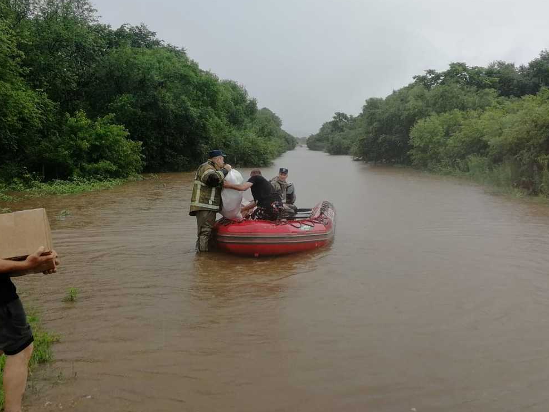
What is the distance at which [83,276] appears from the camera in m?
6.81

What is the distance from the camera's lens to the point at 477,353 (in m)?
4.34

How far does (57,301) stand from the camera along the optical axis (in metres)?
5.72

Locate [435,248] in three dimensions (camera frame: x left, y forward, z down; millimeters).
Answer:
(-2914, 8660, 779)

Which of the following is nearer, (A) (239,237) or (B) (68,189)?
(A) (239,237)

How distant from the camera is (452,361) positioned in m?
4.18

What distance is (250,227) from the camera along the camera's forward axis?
312 inches

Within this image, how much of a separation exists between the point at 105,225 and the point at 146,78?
18.3 m

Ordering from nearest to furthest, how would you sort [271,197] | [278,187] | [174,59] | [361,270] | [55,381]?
[55,381], [361,270], [271,197], [278,187], [174,59]

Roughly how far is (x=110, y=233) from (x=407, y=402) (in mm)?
7754

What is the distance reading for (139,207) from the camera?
13.9 meters

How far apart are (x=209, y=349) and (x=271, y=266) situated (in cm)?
316

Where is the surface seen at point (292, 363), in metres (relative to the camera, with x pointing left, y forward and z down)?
(-0.16, 4.18, 1.38)

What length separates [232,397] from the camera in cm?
361

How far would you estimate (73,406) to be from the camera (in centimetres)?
344

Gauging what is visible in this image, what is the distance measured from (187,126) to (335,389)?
26.2 metres

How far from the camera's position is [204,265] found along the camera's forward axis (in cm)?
757

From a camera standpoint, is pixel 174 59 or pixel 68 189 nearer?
pixel 68 189

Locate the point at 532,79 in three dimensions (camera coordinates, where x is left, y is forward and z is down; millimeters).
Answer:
(-21323, 39340, -10451)

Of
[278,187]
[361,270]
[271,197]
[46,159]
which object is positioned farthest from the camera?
[46,159]

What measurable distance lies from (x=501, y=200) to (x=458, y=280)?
385 inches

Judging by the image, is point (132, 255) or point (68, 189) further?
point (68, 189)

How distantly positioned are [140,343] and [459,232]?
25.1 ft
